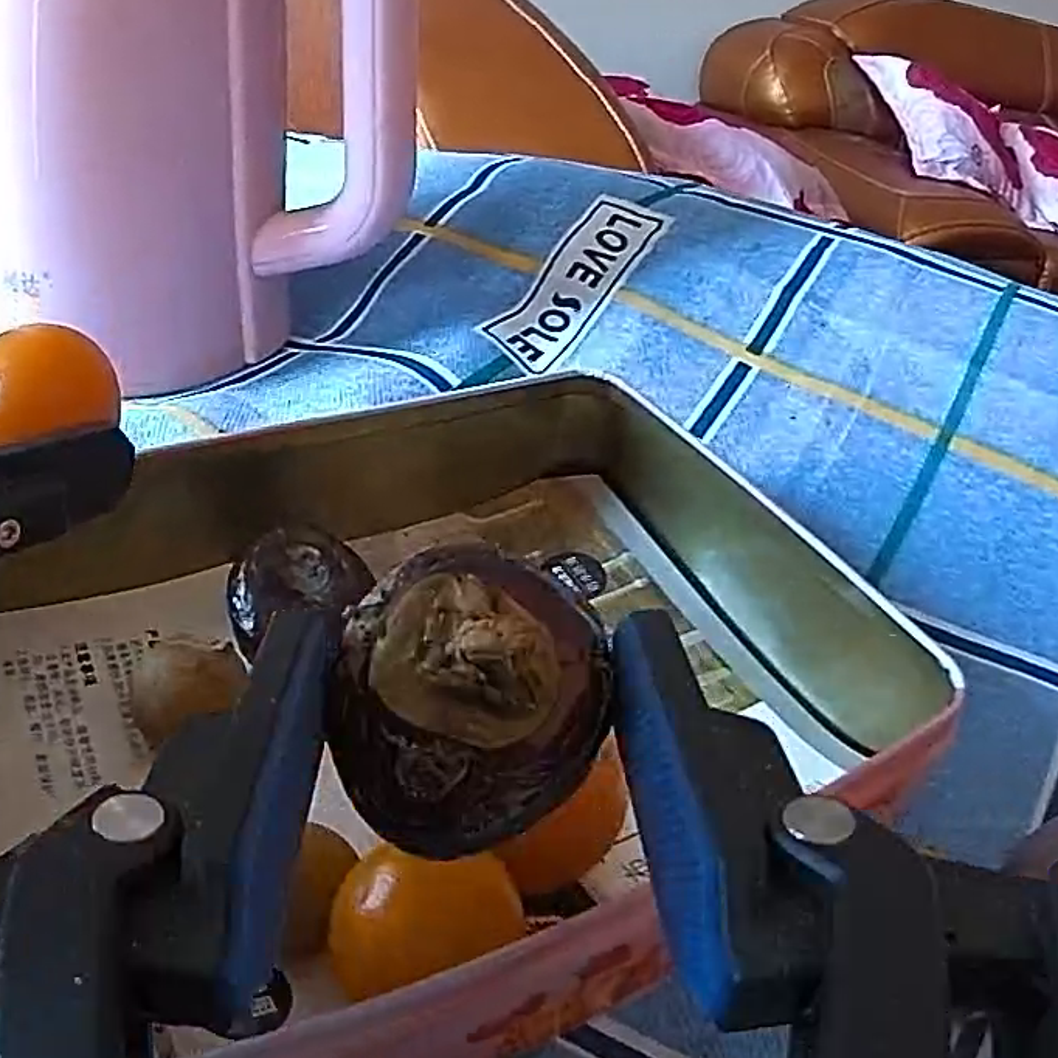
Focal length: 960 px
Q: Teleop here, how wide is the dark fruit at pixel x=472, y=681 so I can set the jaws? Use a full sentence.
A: To grasp the dark fruit at pixel x=472, y=681, the gripper must open about 37mm.
